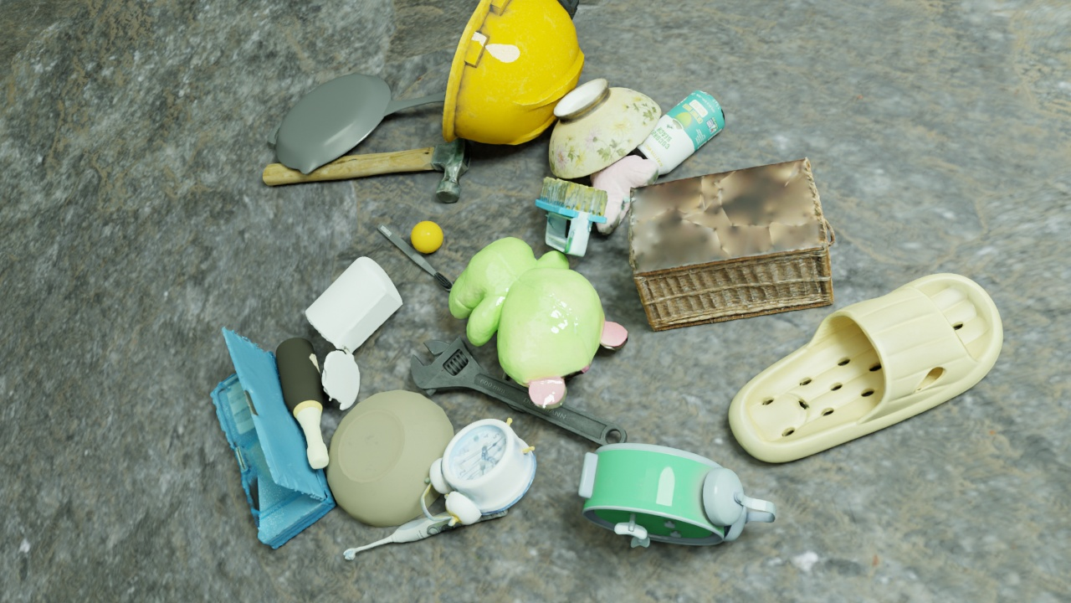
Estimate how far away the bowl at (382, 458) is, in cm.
83.5
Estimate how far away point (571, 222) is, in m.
0.842
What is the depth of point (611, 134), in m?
0.866
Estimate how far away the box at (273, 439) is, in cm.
87.3
